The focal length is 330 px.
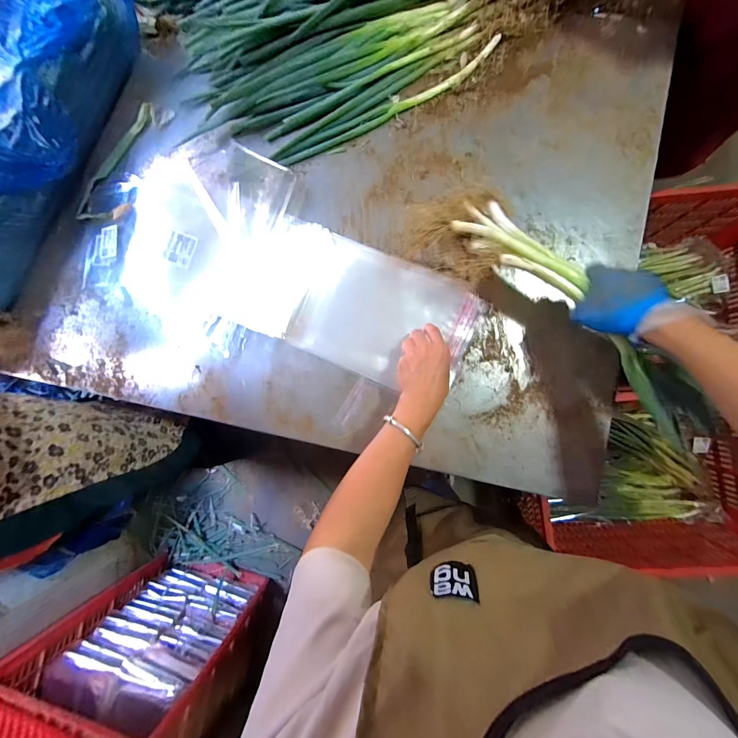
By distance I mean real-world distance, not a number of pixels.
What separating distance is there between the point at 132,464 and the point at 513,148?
3.017 feet

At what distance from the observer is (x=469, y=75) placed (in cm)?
56.3

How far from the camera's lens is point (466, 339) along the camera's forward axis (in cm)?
54.4

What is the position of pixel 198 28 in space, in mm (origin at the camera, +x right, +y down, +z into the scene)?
(-310, -619, 603)

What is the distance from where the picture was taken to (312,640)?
25.0 centimetres

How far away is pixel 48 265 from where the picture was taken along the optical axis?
663 millimetres

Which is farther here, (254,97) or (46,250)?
(46,250)

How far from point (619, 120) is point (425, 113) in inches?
12.21

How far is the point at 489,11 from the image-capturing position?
0.554 metres

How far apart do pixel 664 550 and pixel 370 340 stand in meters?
1.141

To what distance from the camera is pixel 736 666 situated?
18.6 cm

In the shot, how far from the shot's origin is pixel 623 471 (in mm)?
1189

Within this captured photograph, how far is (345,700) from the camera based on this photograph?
0.199 metres

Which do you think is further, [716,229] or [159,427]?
[716,229]

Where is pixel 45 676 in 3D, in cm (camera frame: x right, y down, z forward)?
(-94.4, 89.8, 96.8)

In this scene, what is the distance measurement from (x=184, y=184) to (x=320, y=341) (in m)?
0.381

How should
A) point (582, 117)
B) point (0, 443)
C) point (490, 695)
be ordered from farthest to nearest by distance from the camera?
point (582, 117)
point (0, 443)
point (490, 695)

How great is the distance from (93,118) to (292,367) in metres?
0.584

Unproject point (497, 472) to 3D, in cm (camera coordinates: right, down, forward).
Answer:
(20.7, 16.8, 53.6)

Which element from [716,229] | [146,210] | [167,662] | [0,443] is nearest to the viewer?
[0,443]

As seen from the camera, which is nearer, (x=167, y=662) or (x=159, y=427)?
(x=159, y=427)

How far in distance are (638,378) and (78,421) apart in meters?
0.910

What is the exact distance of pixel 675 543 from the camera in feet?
3.298
